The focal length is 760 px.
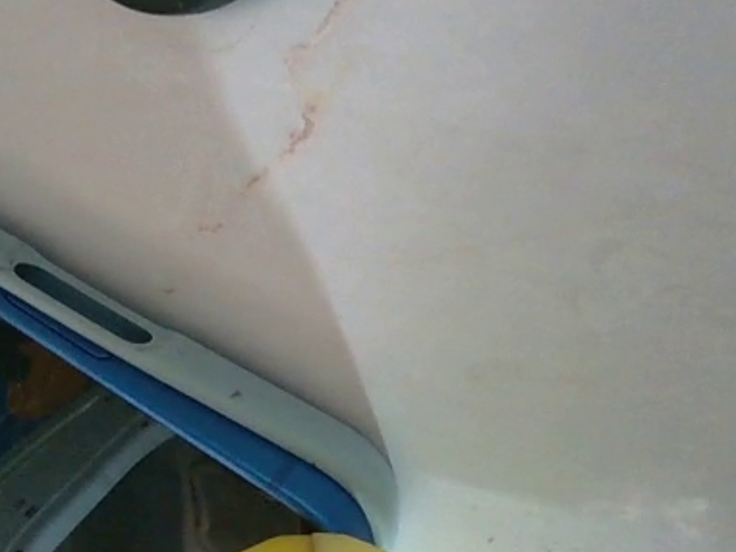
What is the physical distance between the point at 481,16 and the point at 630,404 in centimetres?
4.7

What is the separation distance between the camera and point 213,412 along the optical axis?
0.309ft

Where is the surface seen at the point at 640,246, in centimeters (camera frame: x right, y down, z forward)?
(2.9, -0.3, 8.3)

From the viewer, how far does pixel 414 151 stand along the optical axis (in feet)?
0.284

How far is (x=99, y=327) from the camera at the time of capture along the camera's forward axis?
98mm

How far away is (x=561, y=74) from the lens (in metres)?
0.079

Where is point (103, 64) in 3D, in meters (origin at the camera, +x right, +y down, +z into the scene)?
(-0.033, -0.027, 0.094)

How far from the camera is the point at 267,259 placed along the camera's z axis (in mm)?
97

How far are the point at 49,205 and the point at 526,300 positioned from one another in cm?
6.6

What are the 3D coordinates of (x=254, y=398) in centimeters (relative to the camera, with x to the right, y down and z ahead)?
(-1.5, 1.6, 9.9)

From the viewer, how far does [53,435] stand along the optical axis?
0.117 meters

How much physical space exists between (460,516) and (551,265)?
38 mm

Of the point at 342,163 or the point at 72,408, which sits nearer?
the point at 342,163

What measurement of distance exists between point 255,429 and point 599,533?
46mm

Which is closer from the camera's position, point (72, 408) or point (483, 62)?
point (483, 62)

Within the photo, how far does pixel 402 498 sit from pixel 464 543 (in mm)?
10

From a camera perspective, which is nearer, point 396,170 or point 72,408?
point 396,170

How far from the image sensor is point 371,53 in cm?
8.4

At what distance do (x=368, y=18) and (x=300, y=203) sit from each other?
2.3 cm

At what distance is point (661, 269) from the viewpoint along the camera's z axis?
83 millimetres

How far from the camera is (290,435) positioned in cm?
9.5
